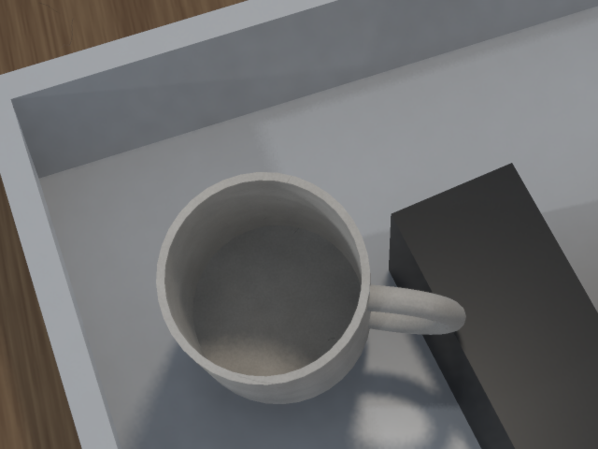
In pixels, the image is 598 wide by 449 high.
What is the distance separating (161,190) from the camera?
79.0 centimetres

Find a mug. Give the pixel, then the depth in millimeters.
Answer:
(279,289), 732 millimeters

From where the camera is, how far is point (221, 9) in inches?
29.33

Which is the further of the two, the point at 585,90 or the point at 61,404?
the point at 585,90

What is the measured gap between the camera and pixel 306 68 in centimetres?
78.7

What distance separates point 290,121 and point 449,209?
0.113 metres

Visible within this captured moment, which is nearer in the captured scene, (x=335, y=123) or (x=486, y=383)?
(x=486, y=383)

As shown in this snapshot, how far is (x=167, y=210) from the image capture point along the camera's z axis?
30.93 inches

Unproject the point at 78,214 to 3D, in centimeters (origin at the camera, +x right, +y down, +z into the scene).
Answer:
(-9.8, -0.4, 78.6)

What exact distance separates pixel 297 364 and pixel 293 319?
1.9cm

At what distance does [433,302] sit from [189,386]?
0.478 ft

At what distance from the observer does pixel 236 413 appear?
744mm

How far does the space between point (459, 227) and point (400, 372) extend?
0.240ft

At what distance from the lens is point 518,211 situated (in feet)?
2.357

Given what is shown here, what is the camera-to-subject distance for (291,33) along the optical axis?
75.7cm

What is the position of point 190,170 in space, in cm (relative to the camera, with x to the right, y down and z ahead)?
(-4.9, -2.4, 79.4)

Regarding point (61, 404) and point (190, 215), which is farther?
point (61, 404)

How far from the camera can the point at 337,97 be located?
80.8 cm
